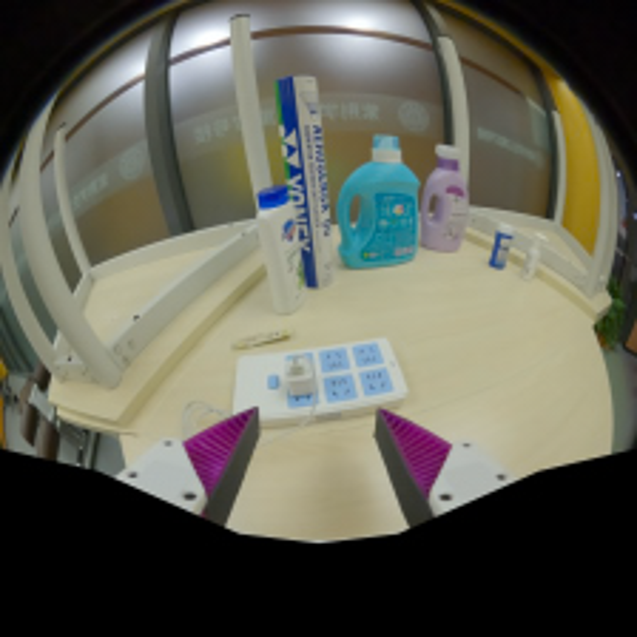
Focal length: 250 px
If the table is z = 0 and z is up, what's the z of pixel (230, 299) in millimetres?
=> 16 millimetres
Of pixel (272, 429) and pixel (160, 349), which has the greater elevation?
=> pixel (160, 349)
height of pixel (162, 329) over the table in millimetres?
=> 29 millimetres
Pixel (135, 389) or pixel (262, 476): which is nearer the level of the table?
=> pixel (262, 476)
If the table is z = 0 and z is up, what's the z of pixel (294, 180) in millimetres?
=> 209 millimetres
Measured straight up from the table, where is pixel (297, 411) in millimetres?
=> 27 millimetres
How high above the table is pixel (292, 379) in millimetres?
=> 56 millimetres
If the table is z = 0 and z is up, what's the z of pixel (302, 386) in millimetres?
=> 47 millimetres
